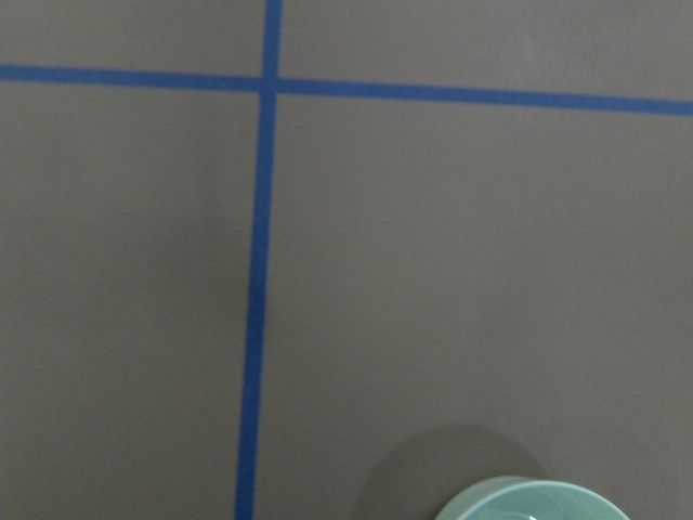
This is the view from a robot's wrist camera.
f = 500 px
Check: the point at (8,425) nearer than 10 cm to camera?
No
Give the depth of the point at (409,327) relative to the camera. Round it.
26 cm
Judge whether the point at (258,113) lies more than 40 cm away from the camera.
No
I'm wondering how far the point at (8,425) is from the point at (638,321). Round it.
32 cm
What distance is the point at (100,38) from the camera at? Round it.
26 cm
